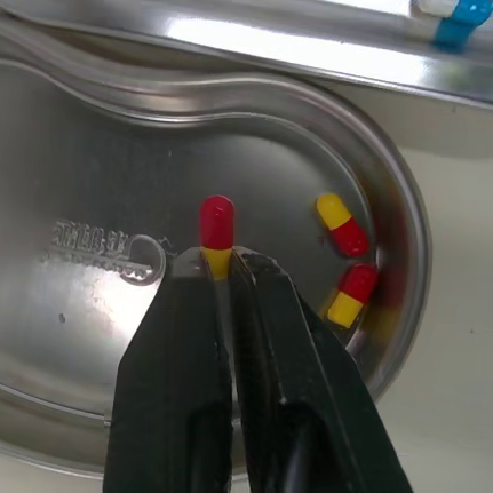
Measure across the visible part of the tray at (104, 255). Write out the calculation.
Actual span ≈ 12.2 cm
Edges: (58, 468), (145, 69)
Span in pixels = √((145 − 58)² + (468 − 69)²) = 408 px
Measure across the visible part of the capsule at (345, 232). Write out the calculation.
Actual span ≈ 2.0 cm
Edges: (321, 195), (360, 255)
Span in pixels = √((360 − 321)² + (255 − 195)²) = 72 px
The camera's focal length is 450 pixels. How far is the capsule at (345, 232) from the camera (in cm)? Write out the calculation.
Depth = focal length × actual span ÷ span in pixels = 450 × 2.0 ÷ 72 = 12.5 cm
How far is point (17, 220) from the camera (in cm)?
15.1
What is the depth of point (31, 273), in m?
0.15
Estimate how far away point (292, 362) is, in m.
0.06
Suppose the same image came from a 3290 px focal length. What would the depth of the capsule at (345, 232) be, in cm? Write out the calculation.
Depth = focal length × actual span ÷ span in pixels = 3290 × 2.0 ÷ 72 = 91.4 cm
